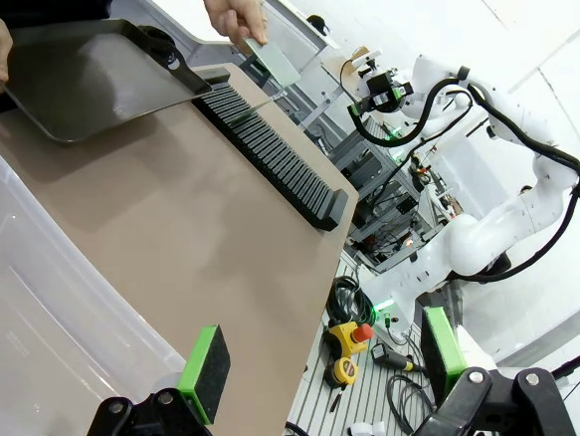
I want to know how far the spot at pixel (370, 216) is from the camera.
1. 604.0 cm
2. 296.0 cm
2. 296.0 cm
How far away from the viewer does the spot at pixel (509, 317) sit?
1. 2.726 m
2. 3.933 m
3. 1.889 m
1. 2.726 m
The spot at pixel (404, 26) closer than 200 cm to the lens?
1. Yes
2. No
2. No
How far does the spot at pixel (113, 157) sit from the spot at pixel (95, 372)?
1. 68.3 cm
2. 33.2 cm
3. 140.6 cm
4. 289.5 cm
2. 33.2 cm
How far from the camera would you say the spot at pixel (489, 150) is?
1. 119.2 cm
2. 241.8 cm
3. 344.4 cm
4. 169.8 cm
3. 344.4 cm
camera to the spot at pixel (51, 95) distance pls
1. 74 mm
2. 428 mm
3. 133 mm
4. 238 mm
2. 428 mm
